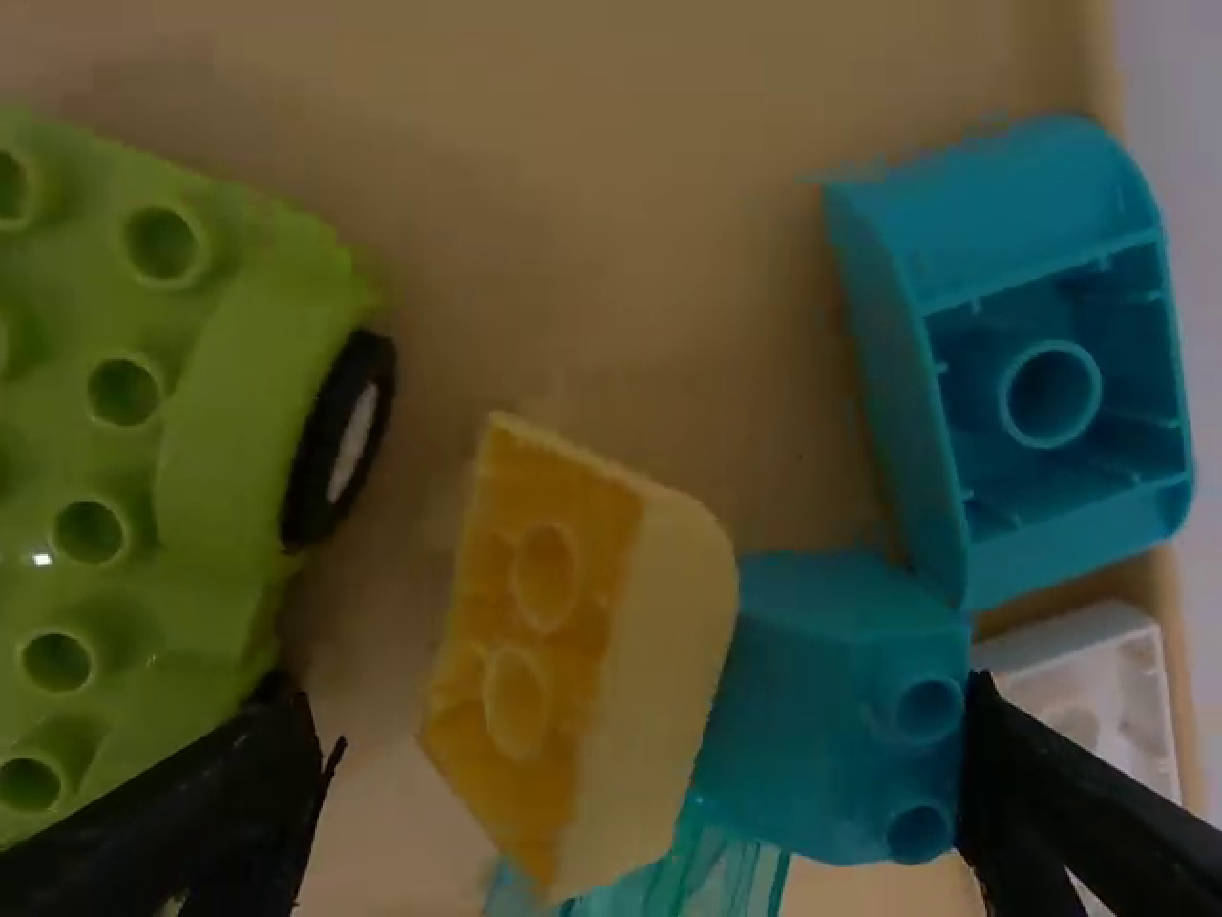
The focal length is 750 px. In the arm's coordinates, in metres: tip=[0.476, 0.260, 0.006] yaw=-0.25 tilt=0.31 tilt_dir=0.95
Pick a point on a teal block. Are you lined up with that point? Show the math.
Teal block: at (835, 717)
Where the gripper would land: (631, 736)
Offset right in the picture ≈ 0.024 m
Offset up in the picture ≈ 0.004 m
Picture right, in the arm's axes = (cos(yaw), sin(yaw)) = (cos(-0.25), sin(-0.25)) = (0.969, -0.247)
Picture up, in the arm's axes = (-sin(yaw), cos(yaw)) = (0.247, 0.969)
Move = offset right × picture right + offset up × picture up = 0.024 × (0.969, -0.247) + 0.004 × (0.247, 0.969) = (0.024, -0.002) m
Goal = tip + move = (0.476, 0.260) + (0.024, -0.002) = (0.500, 0.258) m
Distance to move = √(0.024² + (-0.002)²) = 0.024 m
Lined up (within 0.02 m)? 0.024 ≥ 0.02, so no
